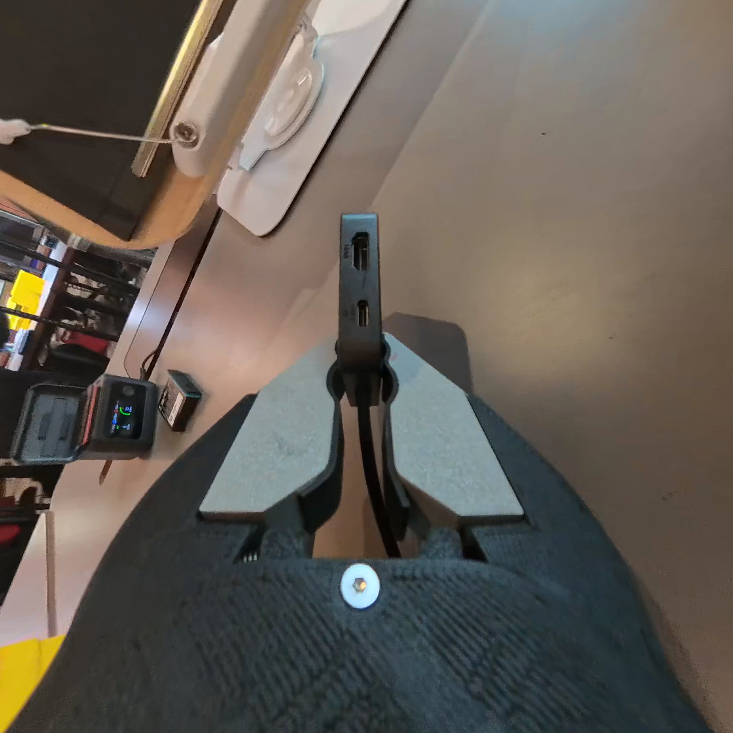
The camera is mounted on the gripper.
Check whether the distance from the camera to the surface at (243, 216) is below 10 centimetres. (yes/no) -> No
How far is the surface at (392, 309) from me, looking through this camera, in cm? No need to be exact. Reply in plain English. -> The camera is 17 centimetres from the surface at (392, 309).
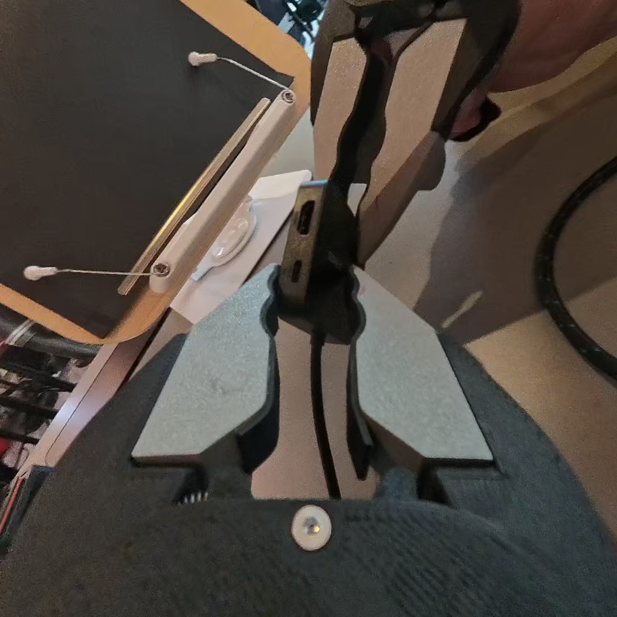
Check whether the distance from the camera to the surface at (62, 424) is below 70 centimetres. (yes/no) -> Yes
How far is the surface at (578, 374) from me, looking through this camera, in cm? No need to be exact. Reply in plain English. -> The camera is 14 centimetres from the surface at (578, 374).
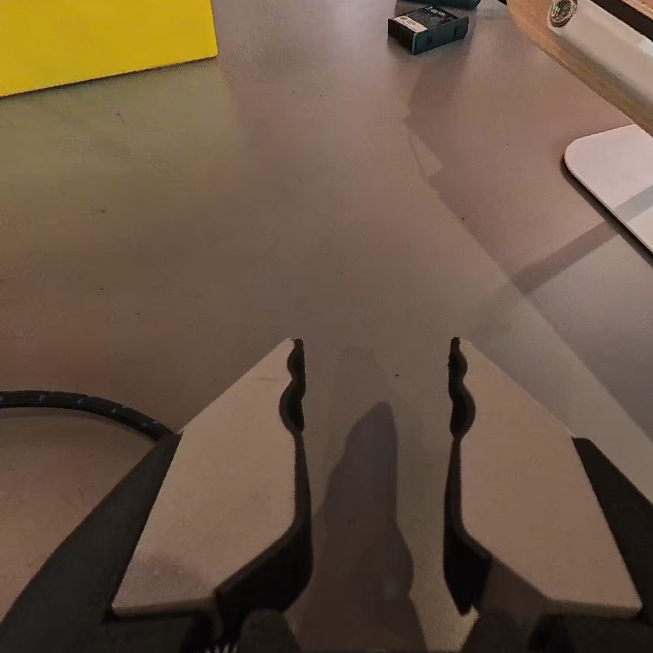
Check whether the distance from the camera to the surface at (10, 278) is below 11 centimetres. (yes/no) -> No
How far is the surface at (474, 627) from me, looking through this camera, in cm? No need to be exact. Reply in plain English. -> The camera is 5 centimetres from the surface at (474, 627).
